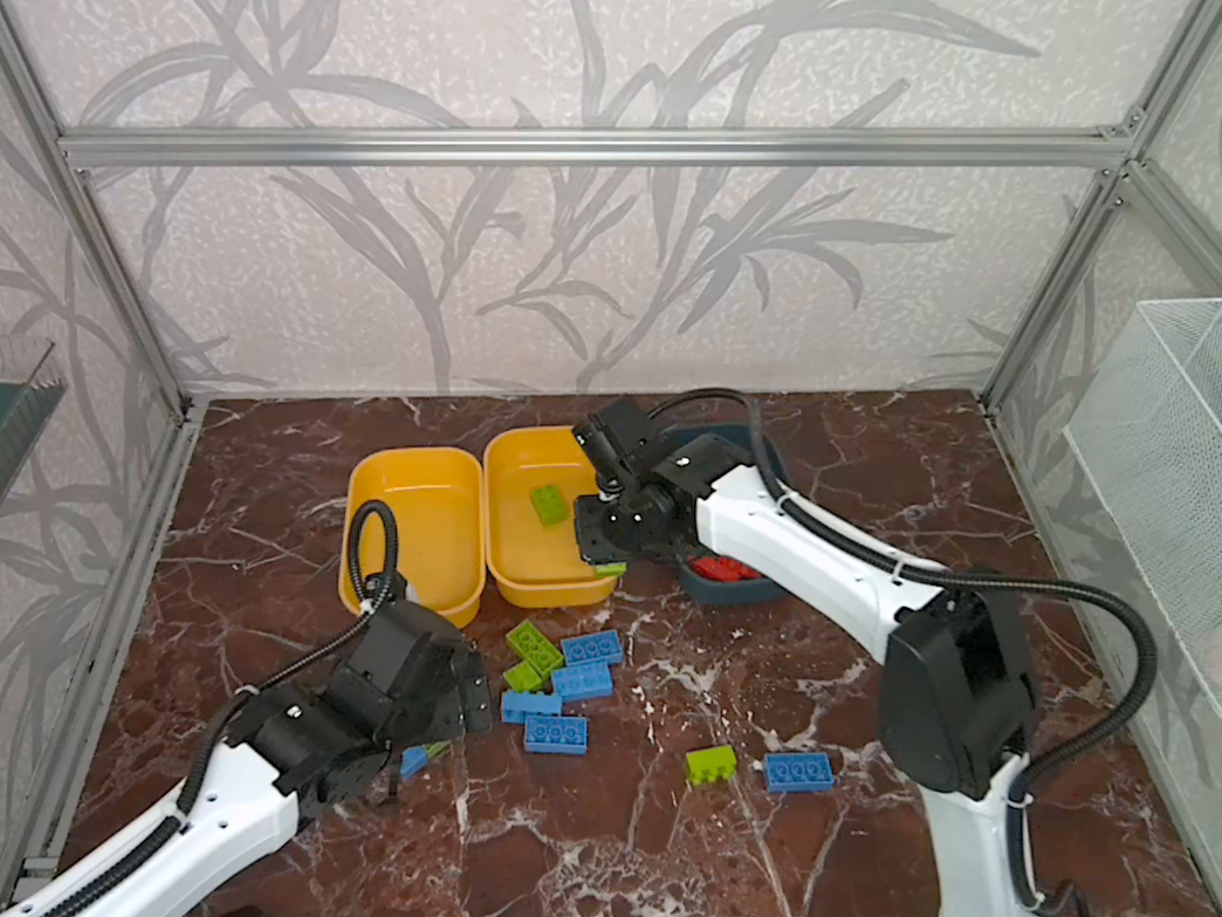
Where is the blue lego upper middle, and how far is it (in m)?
(578, 681), 0.938 m
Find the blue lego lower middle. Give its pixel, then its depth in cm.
(541, 736), 90.2 cm
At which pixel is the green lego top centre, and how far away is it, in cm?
(537, 657), 95.3 cm
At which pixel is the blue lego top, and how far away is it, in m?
(595, 648), 0.959 m
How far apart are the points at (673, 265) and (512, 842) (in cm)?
71.3
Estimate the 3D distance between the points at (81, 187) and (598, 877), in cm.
93.1
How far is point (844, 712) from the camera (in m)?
0.939
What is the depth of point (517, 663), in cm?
95.4
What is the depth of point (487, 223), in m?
1.065
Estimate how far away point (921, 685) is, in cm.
51.7
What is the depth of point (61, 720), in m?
0.979
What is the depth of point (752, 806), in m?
0.866
